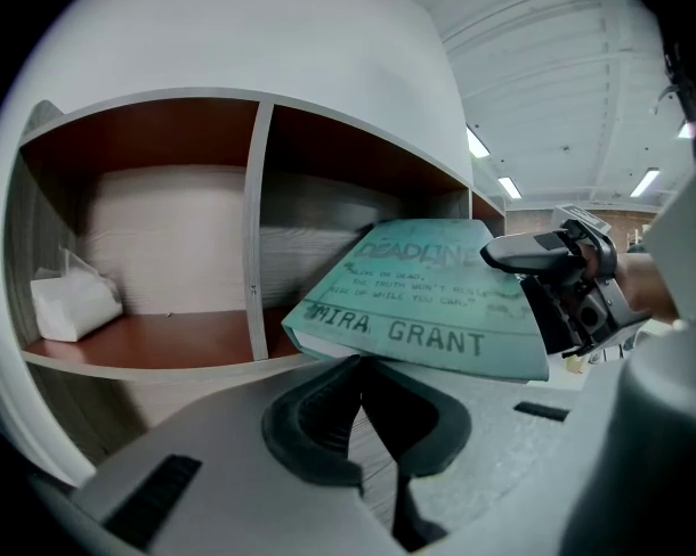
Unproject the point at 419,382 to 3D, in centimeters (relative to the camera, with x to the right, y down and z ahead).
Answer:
(3.0, 4.5, 6.4)

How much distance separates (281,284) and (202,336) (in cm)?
12.5

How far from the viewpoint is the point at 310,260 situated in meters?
0.260

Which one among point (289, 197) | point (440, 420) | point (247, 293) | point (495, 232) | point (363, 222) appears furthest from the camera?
point (495, 232)

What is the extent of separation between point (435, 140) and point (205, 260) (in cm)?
57.7

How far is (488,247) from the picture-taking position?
4.65 inches

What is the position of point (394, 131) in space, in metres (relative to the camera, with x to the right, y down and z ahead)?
(0.096, -0.316, 0.293)

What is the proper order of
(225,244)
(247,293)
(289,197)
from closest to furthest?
(247,293) < (225,244) < (289,197)

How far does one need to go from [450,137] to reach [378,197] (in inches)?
15.84

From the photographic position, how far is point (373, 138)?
0.143 meters

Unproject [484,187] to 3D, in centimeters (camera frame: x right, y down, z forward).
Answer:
(316.0, -212.3, 304.0)

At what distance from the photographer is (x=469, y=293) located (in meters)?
0.106

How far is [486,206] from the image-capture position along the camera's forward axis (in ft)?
0.994

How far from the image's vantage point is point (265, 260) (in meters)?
0.230

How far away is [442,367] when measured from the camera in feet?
0.238

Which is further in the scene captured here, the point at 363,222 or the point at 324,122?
the point at 363,222

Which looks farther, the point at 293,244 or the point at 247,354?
the point at 293,244

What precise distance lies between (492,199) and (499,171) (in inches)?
145.24

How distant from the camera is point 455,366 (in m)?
0.070

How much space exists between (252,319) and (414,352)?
110 millimetres

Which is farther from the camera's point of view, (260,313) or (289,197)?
(289,197)

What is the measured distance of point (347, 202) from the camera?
0.900 feet

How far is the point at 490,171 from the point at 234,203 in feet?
13.453
